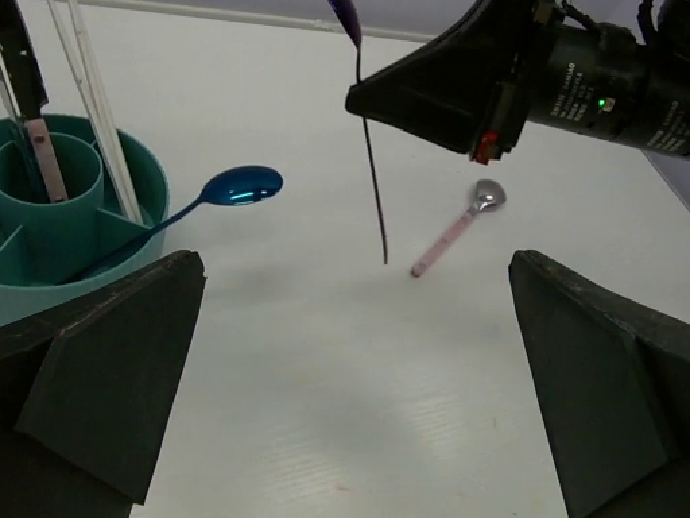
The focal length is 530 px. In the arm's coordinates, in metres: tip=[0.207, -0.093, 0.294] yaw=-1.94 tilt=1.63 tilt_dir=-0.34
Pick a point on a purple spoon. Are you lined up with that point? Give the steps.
Purple spoon: at (347, 11)
Where the gripper would land if lowered vertically: (220, 501)
Offset right in the image ≈ -0.002 m
Offset up in the image ≈ 0.192 m
Image right, in the arm's axes = (cos(yaw), sin(yaw)) = (cos(-1.94), sin(-1.94)) = (-0.361, -0.933)
Image up, in the arm's axes = (-sin(yaw), cos(yaw)) = (0.933, -0.361)
Move = offset right × image right + offset up × image up = -0.002 × (-0.361, -0.933) + 0.192 × (0.933, -0.361) = (0.180, -0.067) m
Goal = tip + move = (0.207, -0.093) + (0.180, -0.067) = (0.387, -0.160) m
Length of the move = √(0.180² + (-0.067)²) = 0.192 m
Lined up (within 0.02 m)? 0.192 ≥ 0.02, so no
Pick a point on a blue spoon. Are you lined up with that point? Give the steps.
Blue spoon: at (251, 184)
Where the gripper would land if lowered vertically: (220, 501)
Offset right in the image ≈ -0.028 m (measured in the arm's xy plane; from this camera angle, the point appears right of the landing spot)
Offset up in the image ≈ 0.167 m
Image right, in the arm's axes = (cos(yaw), sin(yaw)) = (cos(-1.94), sin(-1.94)) = (-0.361, -0.933)
Image up, in the arm's axes = (-sin(yaw), cos(yaw)) = (0.933, -0.361)
Move = offset right × image right + offset up × image up = -0.028 × (-0.361, -0.933) + 0.167 × (0.933, -0.361) = (0.166, -0.034) m
Goal = tip + move = (0.207, -0.093) + (0.166, -0.034) = (0.373, -0.127) m
Length of the move = √(0.166² + (-0.034)²) = 0.169 m
Lined up (within 0.02 m)? 0.169 ≥ 0.02, so no
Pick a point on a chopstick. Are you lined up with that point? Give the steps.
Chopstick: at (89, 82)
Where the gripper would land if lowered vertically: (220, 501)
Offset right in the image ≈ -0.156 m
Offset up in the image ≈ 0.229 m
Image right, in the arm's axes = (cos(yaw), sin(yaw)) = (cos(-1.94), sin(-1.94)) = (-0.361, -0.933)
Image up, in the arm's axes = (-sin(yaw), cos(yaw)) = (0.933, -0.361)
Move = offset right × image right + offset up × image up = -0.156 × (-0.361, -0.933) + 0.229 × (0.933, -0.361) = (0.270, 0.063) m
Goal = tip + move = (0.207, -0.093) + (0.270, 0.063) = (0.477, -0.030) m
Length of the move = √(0.270² + 0.063²) = 0.277 m
Lined up (within 0.02 m)? 0.277 ≥ 0.02, so no
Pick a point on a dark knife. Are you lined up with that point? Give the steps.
Dark knife: at (23, 92)
Where the gripper would land if lowered vertically: (220, 501)
Offset right in the image ≈ -0.177 m
Offset up in the image ≈ 0.179 m
Image right, in the arm's axes = (cos(yaw), sin(yaw)) = (cos(-1.94), sin(-1.94)) = (-0.361, -0.933)
Image up, in the arm's axes = (-sin(yaw), cos(yaw)) = (0.933, -0.361)
Move = offset right × image right + offset up × image up = -0.177 × (-0.361, -0.933) + 0.179 × (0.933, -0.361) = (0.231, 0.101) m
Goal = tip + move = (0.207, -0.093) + (0.231, 0.101) = (0.438, 0.008) m
Length of the move = √(0.231² + 0.101²) = 0.252 m
Lined up (within 0.02 m)? 0.252 ≥ 0.02, so no
